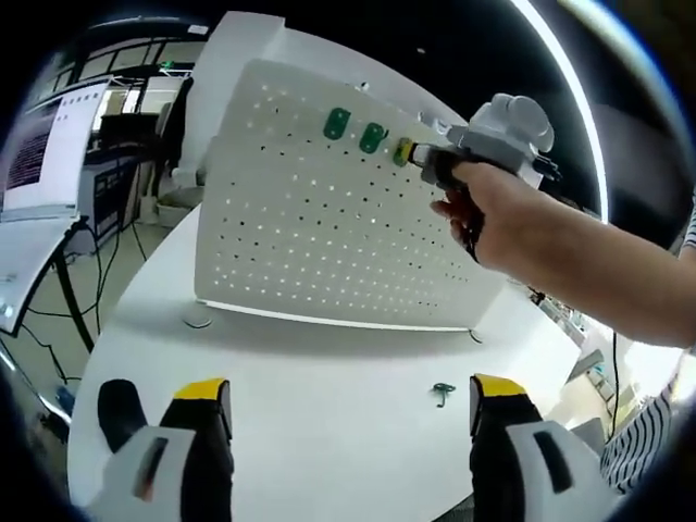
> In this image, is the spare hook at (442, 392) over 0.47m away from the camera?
no
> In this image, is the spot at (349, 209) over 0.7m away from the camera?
no
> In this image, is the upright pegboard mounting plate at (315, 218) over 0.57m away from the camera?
no
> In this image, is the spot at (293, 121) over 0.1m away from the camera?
yes
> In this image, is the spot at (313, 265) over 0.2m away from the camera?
yes
